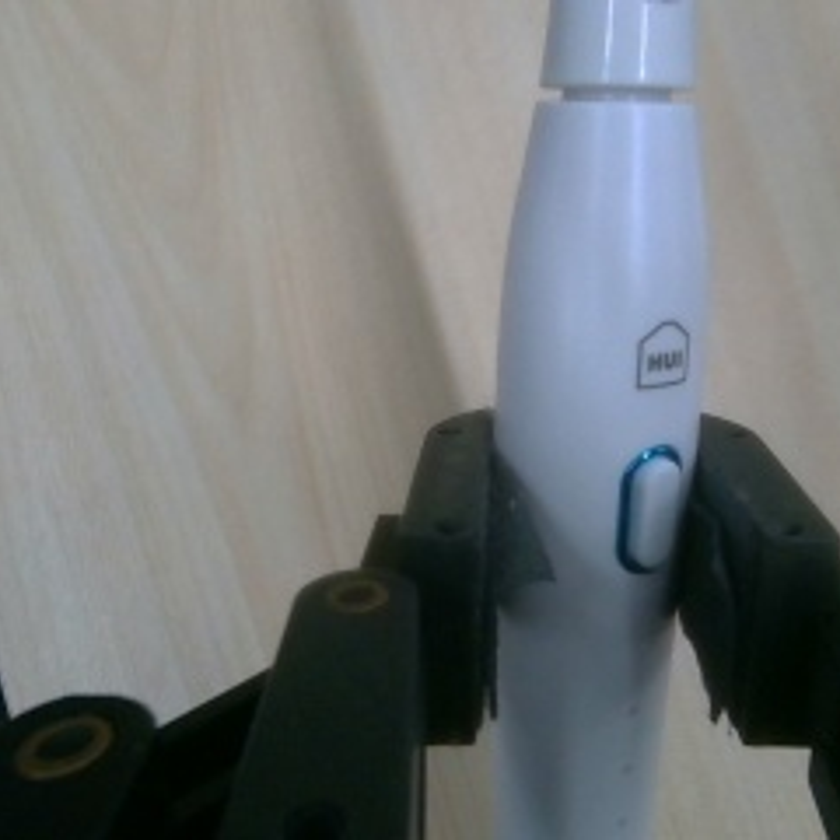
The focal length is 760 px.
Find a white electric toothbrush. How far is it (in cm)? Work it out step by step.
Pixel: (603, 323)
Edges: (499, 413), (698, 426)
Size in the image = sqrt((698 - 499)**2 + (426 - 413)**2) = 199 px
True size ~ 2.3 cm
Depth = focal length * true size / size in the image = 760 * 2.3 / 199 = 8.8 cm
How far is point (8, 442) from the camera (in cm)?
16.9
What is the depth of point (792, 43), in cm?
18.5
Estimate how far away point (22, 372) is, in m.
0.170
